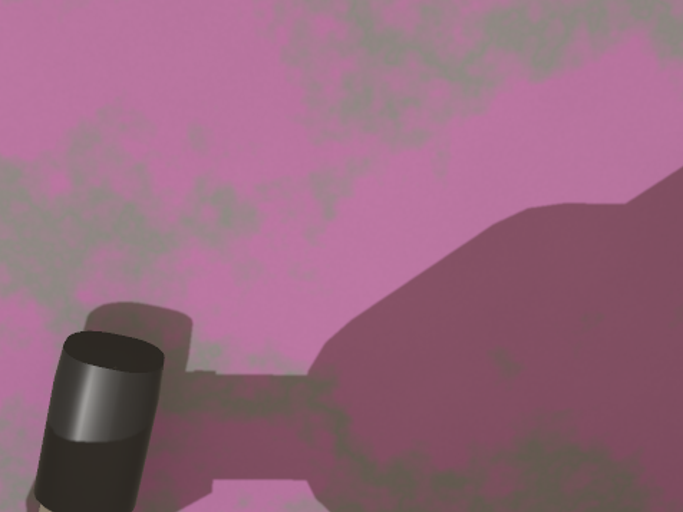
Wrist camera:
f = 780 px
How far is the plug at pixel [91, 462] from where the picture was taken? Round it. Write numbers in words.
eleven centimetres
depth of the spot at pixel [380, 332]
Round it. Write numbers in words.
thirteen centimetres
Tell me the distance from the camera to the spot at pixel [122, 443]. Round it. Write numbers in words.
eleven centimetres
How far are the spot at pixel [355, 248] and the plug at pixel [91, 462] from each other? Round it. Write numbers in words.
five centimetres
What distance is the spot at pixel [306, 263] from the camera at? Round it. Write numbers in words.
thirteen centimetres
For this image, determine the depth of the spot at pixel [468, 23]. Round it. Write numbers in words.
twelve centimetres
